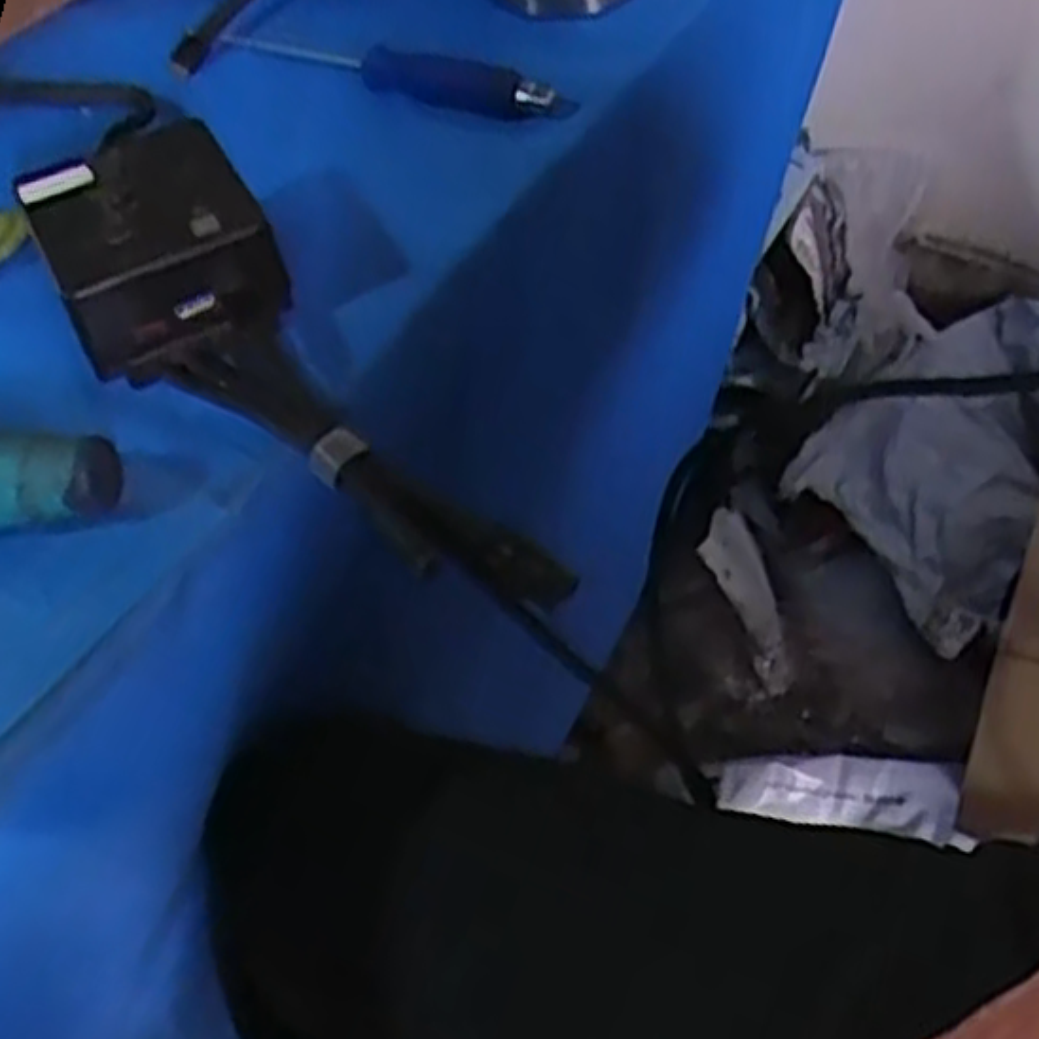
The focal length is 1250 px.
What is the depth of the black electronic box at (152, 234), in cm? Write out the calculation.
Opposite edges: (109, 143), (196, 349)
Physical span across the view ≈ 8.2 cm
Span in the image = sqrt((196 - 109)^2 + (349 - 143)^2) = 224 px
Depth = focal length * physical span / span in the image = 1250 * 8.2 / 224 = 45.8 cm
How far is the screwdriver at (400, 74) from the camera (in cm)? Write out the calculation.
Opposite edges: (226, 40), (576, 108)
Physical span across the view ≈ 16.3 cm
Span in the image = sqrt((576 - 226)^2 + (108 - 40)^2) = 357 px
Depth = focal length * physical span / span in the image = 1250 * 16.3 / 357 = 57.1 cm
